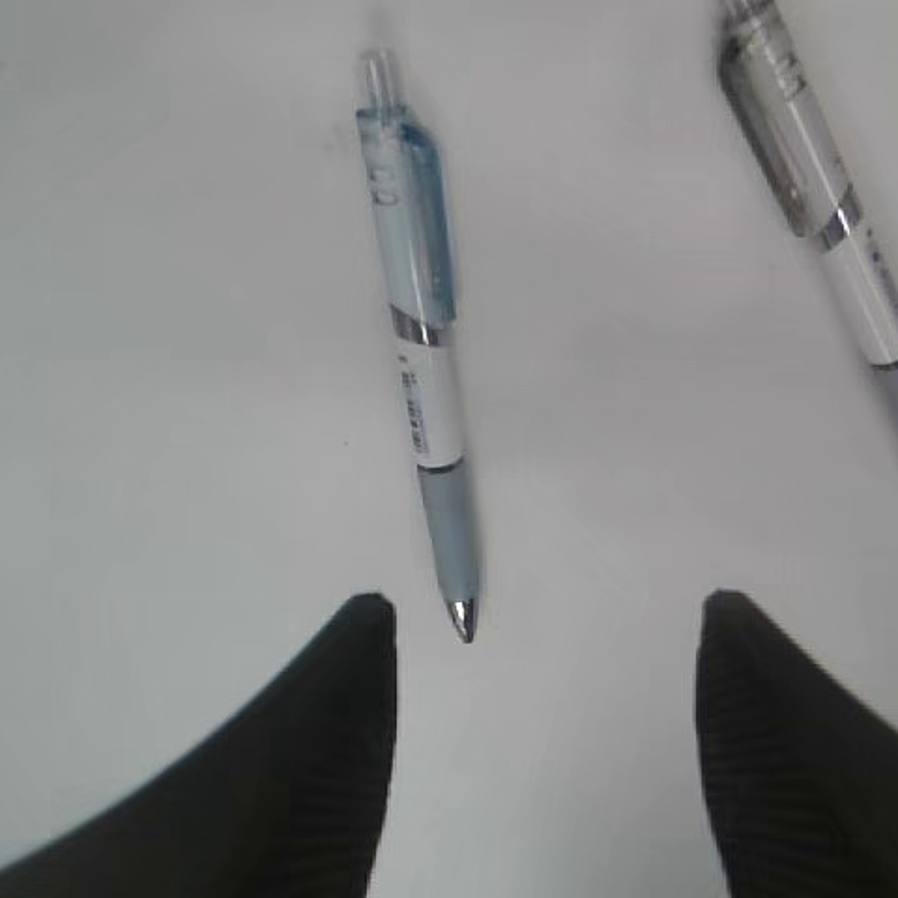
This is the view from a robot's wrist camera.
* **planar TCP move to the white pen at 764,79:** 4 cm right; 7 cm up
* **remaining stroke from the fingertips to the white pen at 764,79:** 10 cm
